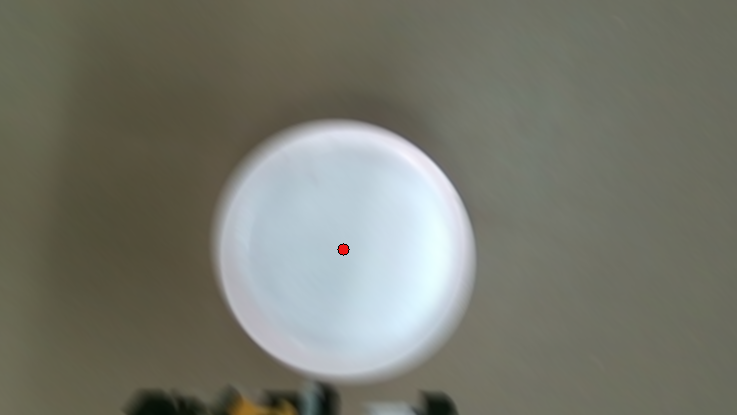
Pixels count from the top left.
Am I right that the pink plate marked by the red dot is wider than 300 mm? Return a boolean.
false
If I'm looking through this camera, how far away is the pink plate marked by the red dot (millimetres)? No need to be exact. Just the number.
432
